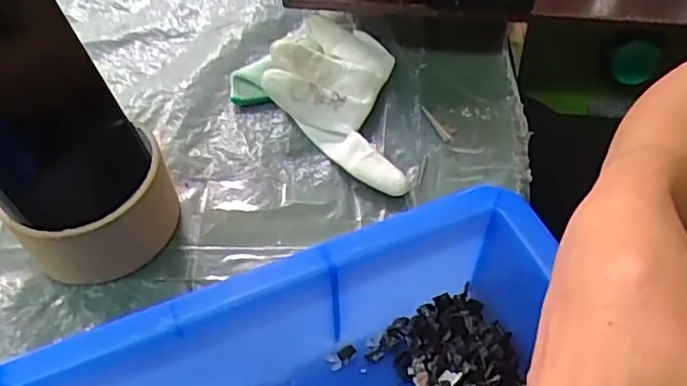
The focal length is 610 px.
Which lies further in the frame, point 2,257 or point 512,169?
point 512,169

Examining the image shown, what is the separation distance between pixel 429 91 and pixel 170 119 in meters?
0.17

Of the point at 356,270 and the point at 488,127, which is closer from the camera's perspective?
the point at 356,270

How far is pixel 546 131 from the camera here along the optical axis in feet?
1.64

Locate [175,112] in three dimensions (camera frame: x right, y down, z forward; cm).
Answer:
(-11.0, -5.3, 40.2)

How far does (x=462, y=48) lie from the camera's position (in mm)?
446

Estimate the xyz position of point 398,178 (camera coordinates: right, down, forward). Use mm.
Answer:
(32, -9, 359)

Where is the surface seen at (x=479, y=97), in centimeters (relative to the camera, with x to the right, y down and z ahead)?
(9.2, -6.4, 41.3)

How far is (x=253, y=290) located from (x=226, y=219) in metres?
0.12

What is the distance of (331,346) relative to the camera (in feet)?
0.95

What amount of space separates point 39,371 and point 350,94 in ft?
0.79

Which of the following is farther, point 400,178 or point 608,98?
point 608,98

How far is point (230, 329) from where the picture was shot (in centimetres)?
24.3

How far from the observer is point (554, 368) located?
0.17 metres

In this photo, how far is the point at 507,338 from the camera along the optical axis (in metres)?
0.28

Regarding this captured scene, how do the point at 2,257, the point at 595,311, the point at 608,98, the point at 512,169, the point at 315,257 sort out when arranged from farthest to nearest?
the point at 608,98
the point at 512,169
the point at 2,257
the point at 315,257
the point at 595,311

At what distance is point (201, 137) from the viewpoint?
0.39 metres

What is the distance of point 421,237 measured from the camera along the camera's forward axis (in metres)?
0.26

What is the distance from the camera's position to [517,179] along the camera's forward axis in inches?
14.65

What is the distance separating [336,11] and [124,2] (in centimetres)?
19.1

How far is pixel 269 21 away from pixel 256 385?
293 mm

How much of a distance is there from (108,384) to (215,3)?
349 mm

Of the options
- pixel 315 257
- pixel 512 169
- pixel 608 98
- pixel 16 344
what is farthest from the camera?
pixel 608 98
